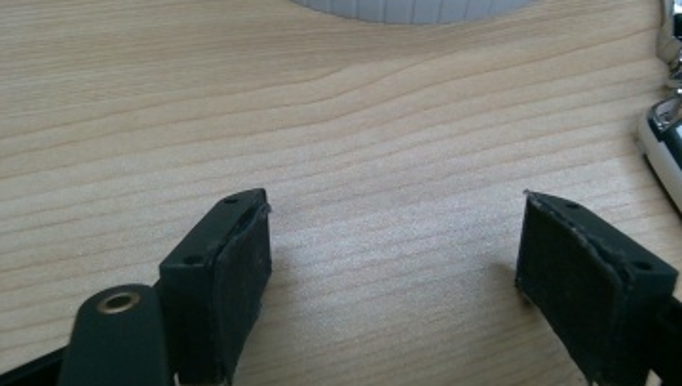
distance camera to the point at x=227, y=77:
6 in.
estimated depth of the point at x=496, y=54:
6 in.
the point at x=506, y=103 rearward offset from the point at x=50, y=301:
1 in.
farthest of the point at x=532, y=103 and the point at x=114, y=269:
The point at x=532, y=103.
